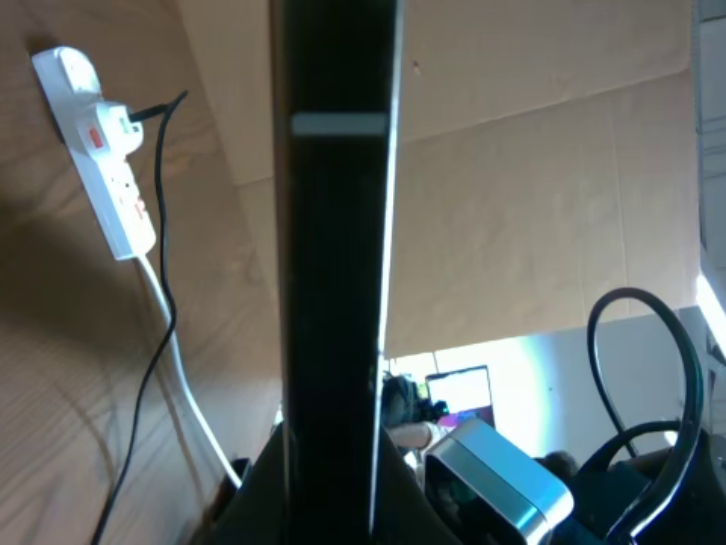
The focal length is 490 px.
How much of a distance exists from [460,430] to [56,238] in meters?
0.396

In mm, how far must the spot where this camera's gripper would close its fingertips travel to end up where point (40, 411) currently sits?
364

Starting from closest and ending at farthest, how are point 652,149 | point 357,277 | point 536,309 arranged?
point 357,277 < point 652,149 < point 536,309

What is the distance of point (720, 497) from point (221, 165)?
32.24 inches

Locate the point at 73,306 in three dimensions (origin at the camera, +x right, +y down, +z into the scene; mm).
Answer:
(-257, 30, 418)

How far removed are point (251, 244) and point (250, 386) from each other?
290 millimetres

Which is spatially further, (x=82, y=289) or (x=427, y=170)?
(x=427, y=170)

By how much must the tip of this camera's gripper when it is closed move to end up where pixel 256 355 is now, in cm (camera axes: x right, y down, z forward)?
(-18.0, 11.0, 75.3)

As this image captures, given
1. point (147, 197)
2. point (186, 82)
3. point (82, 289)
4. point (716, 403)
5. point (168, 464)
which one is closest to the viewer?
point (82, 289)

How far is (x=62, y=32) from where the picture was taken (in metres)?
0.481

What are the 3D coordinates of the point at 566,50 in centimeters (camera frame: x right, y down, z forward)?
(32.6, -35.7, 81.0)

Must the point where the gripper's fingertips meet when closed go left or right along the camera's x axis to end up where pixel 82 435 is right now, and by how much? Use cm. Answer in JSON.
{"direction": "left", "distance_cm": 22.9}

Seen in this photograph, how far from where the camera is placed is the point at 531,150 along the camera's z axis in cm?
86.1

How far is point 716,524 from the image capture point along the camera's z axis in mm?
203

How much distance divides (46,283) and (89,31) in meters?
0.319

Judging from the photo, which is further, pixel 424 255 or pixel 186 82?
pixel 424 255

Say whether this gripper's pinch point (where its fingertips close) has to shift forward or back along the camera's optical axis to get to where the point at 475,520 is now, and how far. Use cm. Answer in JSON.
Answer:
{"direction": "forward", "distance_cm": 6.8}

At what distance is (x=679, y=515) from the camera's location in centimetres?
20.5

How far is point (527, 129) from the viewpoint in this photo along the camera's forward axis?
85.1 centimetres

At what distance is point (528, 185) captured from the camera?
879 millimetres

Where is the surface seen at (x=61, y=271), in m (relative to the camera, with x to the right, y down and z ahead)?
(-0.264, -0.001, 0.411)

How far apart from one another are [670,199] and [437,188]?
15.57 inches

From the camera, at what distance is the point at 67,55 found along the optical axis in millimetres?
438

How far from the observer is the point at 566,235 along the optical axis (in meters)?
0.905

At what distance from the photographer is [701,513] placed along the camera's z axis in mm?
204

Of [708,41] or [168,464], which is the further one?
[708,41]

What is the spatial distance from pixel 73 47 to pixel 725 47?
320.3 centimetres
